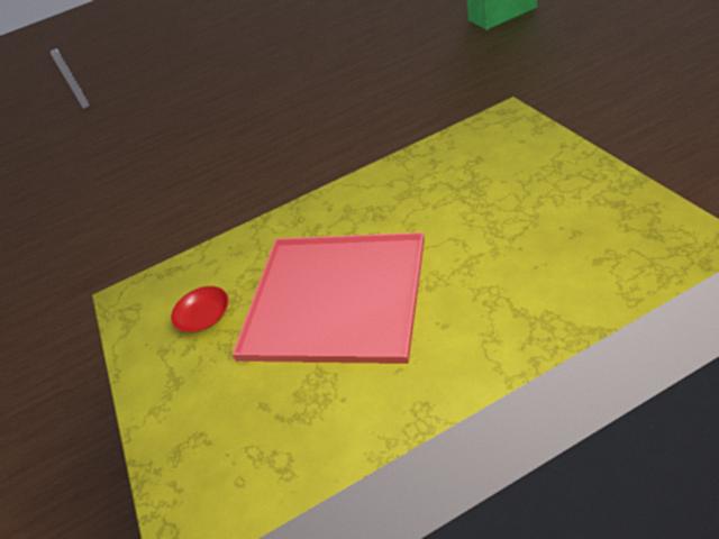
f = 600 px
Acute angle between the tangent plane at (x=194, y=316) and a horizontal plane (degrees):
1
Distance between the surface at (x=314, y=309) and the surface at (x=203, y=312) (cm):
17
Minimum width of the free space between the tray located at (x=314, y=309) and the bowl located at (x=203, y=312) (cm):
3
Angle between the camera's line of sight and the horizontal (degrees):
44
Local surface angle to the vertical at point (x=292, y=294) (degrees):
90
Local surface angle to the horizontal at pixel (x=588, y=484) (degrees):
90
